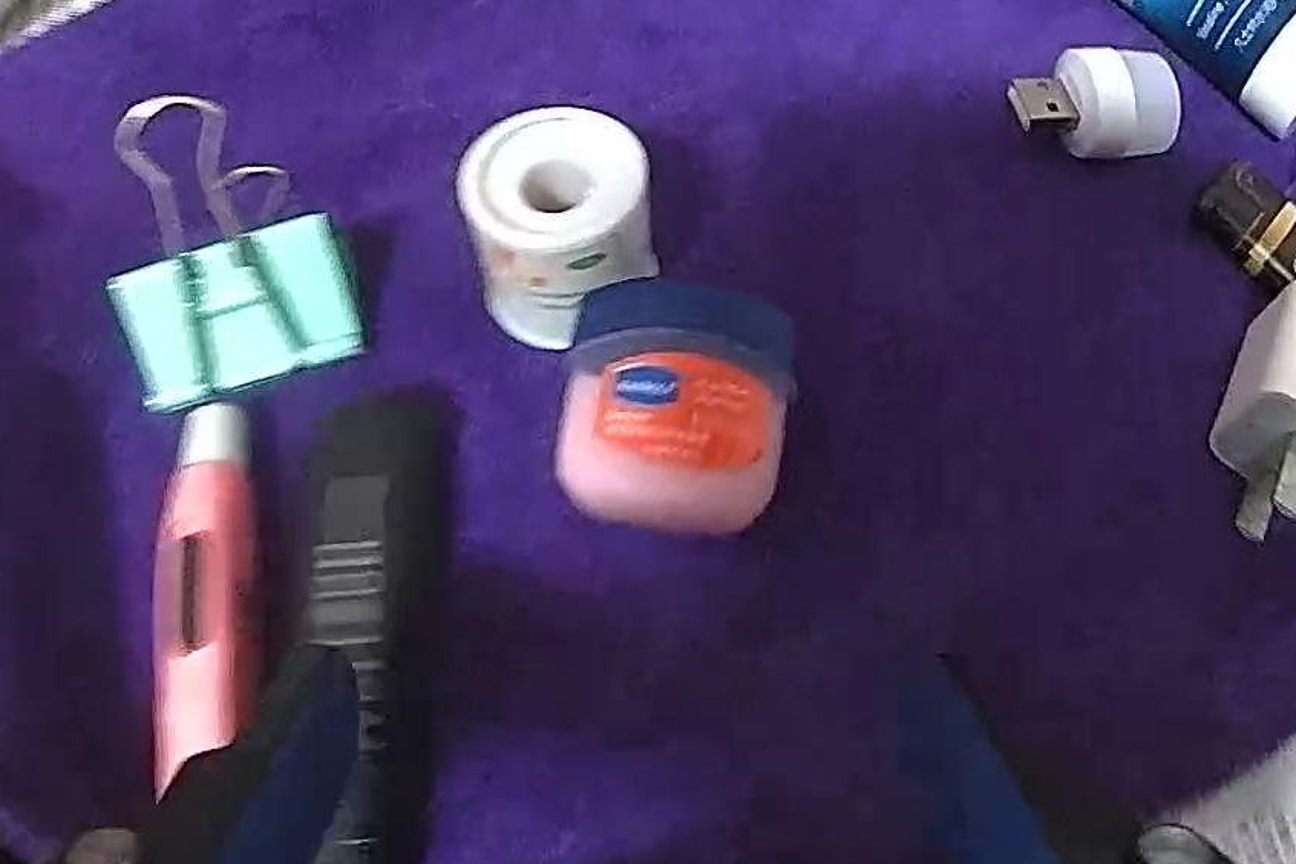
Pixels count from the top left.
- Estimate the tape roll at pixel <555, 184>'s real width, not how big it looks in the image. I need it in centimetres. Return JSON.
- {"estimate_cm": 2.7}
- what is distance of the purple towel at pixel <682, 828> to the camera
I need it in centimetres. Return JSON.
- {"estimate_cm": 13.2}
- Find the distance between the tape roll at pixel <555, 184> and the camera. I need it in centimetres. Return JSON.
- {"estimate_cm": 14.8}
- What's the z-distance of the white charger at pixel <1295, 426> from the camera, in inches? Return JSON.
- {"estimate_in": 5.2}
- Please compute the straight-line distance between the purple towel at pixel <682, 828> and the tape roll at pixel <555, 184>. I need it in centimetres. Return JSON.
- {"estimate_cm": 10.2}
